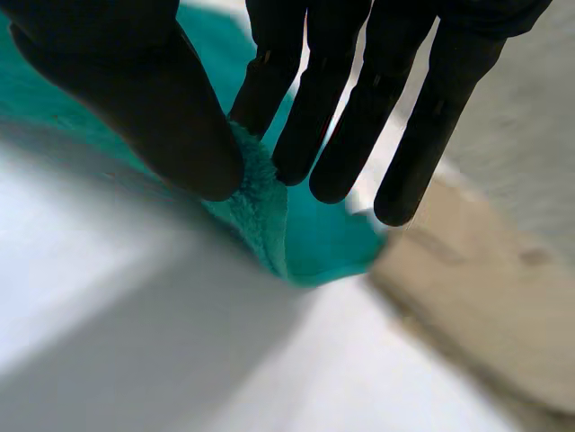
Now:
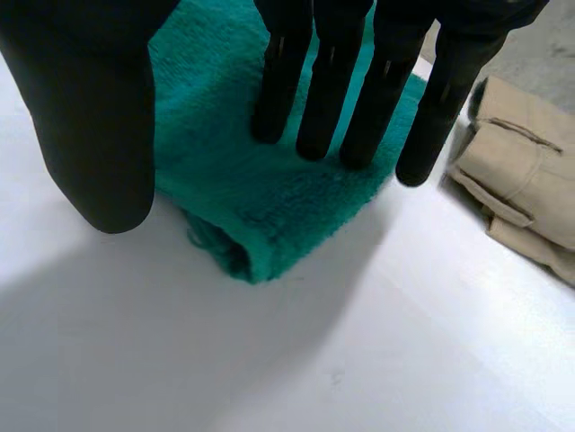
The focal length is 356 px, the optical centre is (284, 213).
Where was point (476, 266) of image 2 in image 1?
[379, 363]
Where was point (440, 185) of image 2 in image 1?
[366, 282]
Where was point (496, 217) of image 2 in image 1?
[409, 311]
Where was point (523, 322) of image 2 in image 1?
[407, 413]
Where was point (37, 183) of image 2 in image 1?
[30, 329]
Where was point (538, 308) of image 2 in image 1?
[425, 397]
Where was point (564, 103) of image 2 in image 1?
[513, 168]
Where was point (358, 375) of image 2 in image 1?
out of view
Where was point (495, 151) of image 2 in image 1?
[409, 263]
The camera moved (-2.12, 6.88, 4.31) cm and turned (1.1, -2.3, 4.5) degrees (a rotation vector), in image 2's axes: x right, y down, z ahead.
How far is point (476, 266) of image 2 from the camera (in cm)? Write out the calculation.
In image 1: (379, 363)
Lens distortion: small
With the camera's turn undone = (379, 363) rotated by (-1.1, 2.3, -4.5) degrees = (407, 364)
Shift in y = 364 − 266 = 98 px
Pixels from centre = 364 − 213 = 151 px
Depth = (focal length × move down − pixels from centre × move ahead) / shift = (356 × 6.88 − 151 × 4.31) / 98 = (2449.28 − 650.81) / 98 = 1798.47 / 98 = 18.4 cm
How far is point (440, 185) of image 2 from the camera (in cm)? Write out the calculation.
In image 1: (366, 282)
Lens distortion: small
With the camera's turn undone = (366, 282) rotated by (-1.1, 2.3, -4.5) degrees = (387, 283)
Shift in y = 283 − 185 = 98 px
Pixels from centre = 283 − 213 = 70 px
Depth = (focal length × move down − pixels from centre × move ahead) / shift = (356 × 6.88 − 70 × 4.31) / 98 = (2449.28 − 301.7) / 98 = 2147.58 / 98 = 21.9 cm
